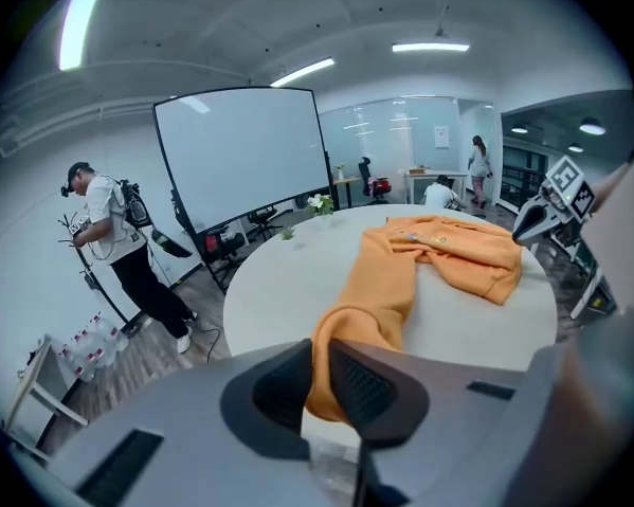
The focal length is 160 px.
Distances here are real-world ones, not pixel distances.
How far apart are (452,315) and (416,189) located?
11.077 feet

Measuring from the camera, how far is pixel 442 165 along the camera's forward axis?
265.9 cm

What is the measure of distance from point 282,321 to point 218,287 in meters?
1.974

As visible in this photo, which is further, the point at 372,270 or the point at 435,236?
the point at 435,236

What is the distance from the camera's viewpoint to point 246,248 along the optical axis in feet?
9.194

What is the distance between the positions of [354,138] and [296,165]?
113.81 inches

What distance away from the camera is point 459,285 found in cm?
25.6

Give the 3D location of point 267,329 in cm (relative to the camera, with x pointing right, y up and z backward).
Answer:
(-9.7, -14.7, -28.2)

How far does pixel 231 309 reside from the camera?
35.3 cm

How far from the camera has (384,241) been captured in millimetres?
410

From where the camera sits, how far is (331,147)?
339.9 cm

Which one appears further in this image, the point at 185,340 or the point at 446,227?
the point at 185,340

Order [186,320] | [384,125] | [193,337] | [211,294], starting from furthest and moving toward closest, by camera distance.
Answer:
[384,125] → [211,294] → [186,320] → [193,337]

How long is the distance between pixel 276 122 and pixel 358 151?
2.912 metres

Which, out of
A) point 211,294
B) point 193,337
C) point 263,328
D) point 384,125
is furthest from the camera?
point 384,125

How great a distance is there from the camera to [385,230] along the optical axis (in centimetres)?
49.0

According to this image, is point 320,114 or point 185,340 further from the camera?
point 320,114

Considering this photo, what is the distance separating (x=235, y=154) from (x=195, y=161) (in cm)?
25.8

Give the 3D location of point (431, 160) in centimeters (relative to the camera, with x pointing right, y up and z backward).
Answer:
(241.4, 201.2, -272.2)

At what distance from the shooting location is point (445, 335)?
7.55 inches

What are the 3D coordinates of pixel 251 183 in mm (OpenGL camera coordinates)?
(-451, 487, -1018)

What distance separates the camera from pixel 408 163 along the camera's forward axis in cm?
296.4

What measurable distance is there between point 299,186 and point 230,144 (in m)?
0.597
